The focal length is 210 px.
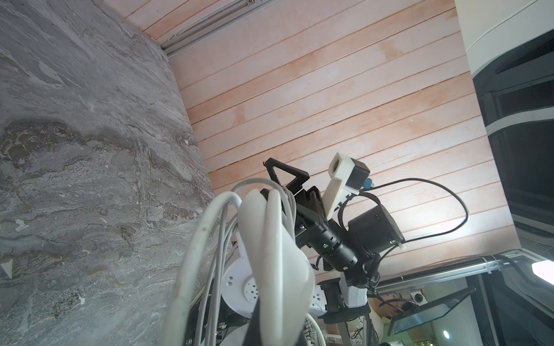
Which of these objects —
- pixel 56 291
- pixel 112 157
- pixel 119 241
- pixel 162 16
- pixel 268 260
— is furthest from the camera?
pixel 162 16

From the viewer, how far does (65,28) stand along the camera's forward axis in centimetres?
40.4

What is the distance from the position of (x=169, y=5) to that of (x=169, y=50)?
15.6cm

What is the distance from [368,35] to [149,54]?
2.304ft

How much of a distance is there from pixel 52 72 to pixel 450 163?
1.035 meters

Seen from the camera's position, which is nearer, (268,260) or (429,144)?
(268,260)

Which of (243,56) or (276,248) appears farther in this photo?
(243,56)

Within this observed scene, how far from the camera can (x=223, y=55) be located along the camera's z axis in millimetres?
776

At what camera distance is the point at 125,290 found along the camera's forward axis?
350 mm

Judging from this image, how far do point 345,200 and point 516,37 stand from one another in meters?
2.280

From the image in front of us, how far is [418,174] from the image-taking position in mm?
730

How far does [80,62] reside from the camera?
0.411 metres

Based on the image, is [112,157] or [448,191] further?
[448,191]

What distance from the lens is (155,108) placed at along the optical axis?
589 millimetres

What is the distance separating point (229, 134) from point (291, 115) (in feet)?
0.809

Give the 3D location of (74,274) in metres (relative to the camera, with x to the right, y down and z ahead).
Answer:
(-0.292, 0.136, 0.289)

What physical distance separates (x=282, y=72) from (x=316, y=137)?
0.247 meters

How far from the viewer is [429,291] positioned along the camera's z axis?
0.721 metres

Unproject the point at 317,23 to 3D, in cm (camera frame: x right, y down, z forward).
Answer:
(13.7, -47.1, 72.9)

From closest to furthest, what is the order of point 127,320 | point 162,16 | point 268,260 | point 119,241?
point 268,260 < point 127,320 < point 119,241 < point 162,16

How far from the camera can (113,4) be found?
22.45 inches

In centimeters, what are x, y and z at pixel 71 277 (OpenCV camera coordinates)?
(-29.2, 13.9, 28.5)

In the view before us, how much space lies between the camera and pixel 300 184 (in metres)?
0.371
